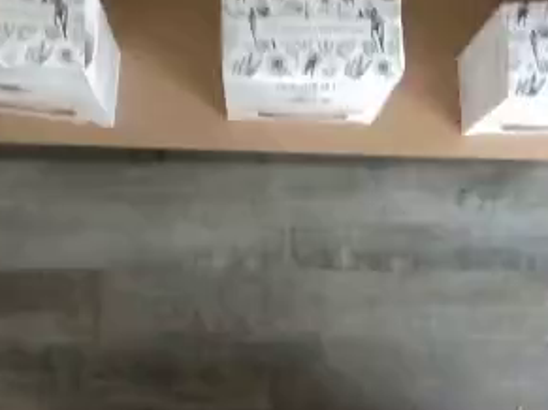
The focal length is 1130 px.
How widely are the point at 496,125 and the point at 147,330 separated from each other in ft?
1.14

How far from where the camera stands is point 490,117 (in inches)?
33.45

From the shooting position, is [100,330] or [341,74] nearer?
[341,74]

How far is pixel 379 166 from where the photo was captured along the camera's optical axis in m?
1.01

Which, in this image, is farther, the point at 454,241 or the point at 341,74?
the point at 454,241

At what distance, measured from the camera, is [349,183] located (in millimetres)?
1006

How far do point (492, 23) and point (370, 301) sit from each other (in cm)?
29.6

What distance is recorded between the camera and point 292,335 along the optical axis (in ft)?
3.25

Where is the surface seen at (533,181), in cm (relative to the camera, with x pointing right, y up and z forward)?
(23.3, 2.1, 100.8)

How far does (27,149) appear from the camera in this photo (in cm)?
100.7

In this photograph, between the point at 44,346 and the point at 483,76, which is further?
the point at 44,346

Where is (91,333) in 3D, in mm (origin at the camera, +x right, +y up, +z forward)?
(-158, -112, 989)

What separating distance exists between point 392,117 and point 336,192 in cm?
10.1

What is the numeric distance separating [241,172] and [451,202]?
0.19m

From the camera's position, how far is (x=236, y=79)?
30.15 inches

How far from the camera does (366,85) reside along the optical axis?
2.540ft

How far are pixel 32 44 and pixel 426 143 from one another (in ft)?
1.13

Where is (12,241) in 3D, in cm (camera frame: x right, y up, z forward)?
(-22.7, -3.2, 99.7)

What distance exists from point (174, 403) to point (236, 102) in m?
0.29

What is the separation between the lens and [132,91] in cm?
93.9

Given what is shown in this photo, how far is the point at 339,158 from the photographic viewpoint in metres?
1.01
